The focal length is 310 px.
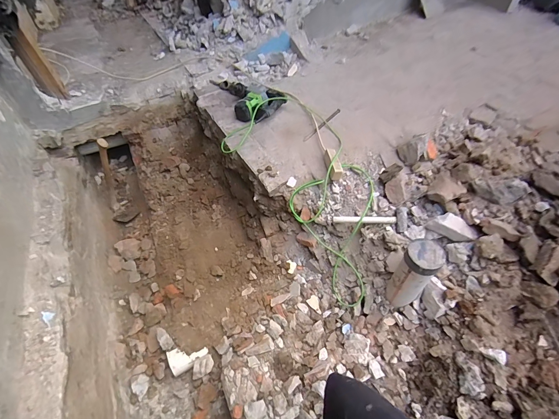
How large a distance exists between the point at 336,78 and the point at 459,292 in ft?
4.716

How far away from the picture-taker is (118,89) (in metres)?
1.877

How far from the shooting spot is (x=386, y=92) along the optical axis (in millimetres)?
1817

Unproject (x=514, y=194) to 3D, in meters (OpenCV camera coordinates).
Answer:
(0.882, -0.058, 1.152)

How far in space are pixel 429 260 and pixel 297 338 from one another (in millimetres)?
640

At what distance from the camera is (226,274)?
1.510m

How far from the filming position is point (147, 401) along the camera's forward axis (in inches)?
53.11

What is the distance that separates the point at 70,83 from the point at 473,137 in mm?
2320

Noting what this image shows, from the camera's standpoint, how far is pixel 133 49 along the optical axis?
2335mm

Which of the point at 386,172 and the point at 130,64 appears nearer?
the point at 386,172

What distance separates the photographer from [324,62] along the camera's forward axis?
6.799ft

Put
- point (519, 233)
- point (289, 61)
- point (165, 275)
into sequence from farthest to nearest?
point (289, 61) > point (165, 275) > point (519, 233)

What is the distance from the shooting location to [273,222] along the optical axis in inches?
59.79

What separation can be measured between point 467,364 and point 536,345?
227 mm

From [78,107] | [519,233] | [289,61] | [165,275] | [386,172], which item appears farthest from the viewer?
[289,61]

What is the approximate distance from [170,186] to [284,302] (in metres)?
0.965

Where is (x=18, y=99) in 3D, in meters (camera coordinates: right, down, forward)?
(-1.349, -0.568, 1.580)

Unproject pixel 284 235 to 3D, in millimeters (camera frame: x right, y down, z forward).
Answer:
(25, 128, 1521)

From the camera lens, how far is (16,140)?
1.503 m

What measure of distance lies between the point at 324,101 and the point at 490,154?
88.7 centimetres

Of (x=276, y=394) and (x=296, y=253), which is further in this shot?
(x=296, y=253)

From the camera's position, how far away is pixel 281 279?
1.466m

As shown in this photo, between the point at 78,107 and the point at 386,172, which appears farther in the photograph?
the point at 78,107
